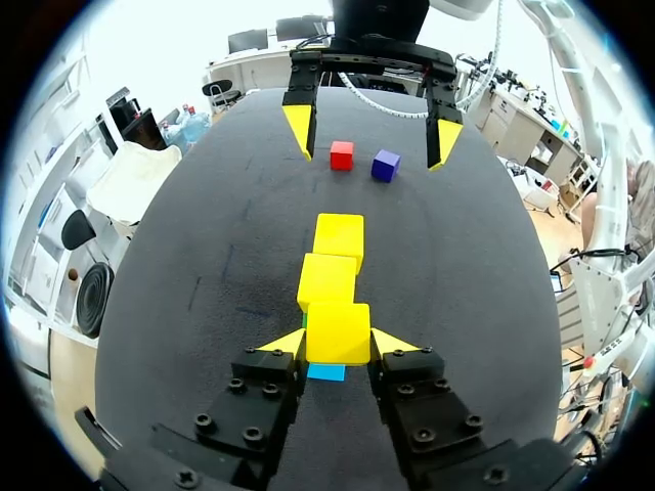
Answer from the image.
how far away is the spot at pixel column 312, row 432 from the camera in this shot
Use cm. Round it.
~14 cm
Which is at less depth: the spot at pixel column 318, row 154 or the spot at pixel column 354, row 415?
The spot at pixel column 354, row 415
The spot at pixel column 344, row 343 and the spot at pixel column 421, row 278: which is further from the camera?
The spot at pixel column 421, row 278
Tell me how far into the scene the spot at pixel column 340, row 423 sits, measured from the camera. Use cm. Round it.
~15 cm
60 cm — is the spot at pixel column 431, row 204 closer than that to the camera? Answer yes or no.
Yes
